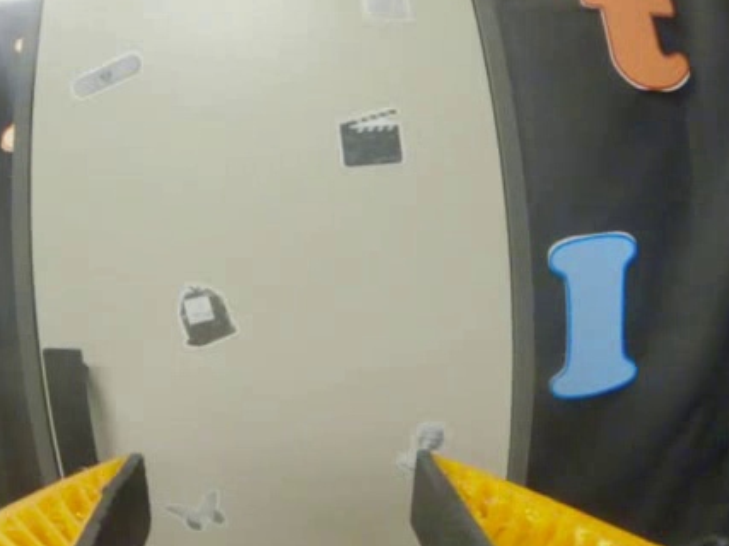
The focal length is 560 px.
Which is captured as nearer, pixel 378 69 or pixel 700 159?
pixel 378 69

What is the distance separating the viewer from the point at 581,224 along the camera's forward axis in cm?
88.1

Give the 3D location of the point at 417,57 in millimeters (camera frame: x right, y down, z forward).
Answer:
(43, -181, 384)

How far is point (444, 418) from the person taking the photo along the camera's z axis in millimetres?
389

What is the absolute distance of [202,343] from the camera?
14.62 inches

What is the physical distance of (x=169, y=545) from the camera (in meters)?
0.369

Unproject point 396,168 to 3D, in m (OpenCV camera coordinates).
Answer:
(0.024, -0.083, 0.383)

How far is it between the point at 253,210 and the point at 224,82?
11.0cm

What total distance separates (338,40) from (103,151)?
0.646ft

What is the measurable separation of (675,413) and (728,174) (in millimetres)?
496

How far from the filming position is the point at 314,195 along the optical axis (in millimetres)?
378

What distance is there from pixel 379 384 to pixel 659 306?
724mm

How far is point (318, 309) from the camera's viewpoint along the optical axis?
0.379 metres

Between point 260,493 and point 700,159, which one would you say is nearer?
point 260,493

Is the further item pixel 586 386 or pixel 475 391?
pixel 586 386

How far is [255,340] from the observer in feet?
1.230

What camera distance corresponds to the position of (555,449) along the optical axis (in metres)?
0.900

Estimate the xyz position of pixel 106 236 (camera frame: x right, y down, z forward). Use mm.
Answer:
(-181, -28, 364)

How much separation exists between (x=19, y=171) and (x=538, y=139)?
2.545 ft

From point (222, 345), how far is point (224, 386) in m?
0.034

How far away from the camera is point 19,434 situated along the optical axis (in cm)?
91.8
